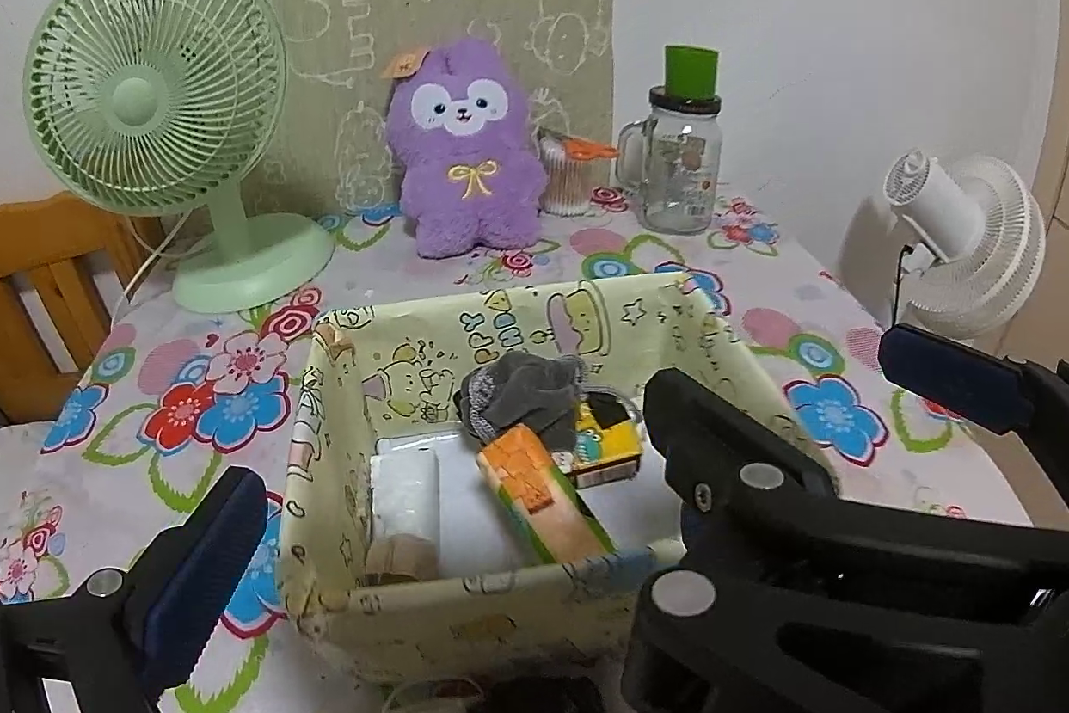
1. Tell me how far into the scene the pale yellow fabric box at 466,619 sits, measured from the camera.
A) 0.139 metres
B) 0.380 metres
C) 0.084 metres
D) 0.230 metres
A
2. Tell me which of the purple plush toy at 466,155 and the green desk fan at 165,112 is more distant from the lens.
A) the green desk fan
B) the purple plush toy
B
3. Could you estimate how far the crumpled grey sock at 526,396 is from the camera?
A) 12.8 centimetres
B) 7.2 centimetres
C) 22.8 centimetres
C
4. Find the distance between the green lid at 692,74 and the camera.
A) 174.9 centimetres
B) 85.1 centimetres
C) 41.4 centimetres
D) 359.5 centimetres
C
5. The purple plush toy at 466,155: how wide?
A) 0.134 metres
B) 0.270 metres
A
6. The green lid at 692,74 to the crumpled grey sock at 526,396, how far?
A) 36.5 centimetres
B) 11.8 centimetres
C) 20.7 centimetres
A
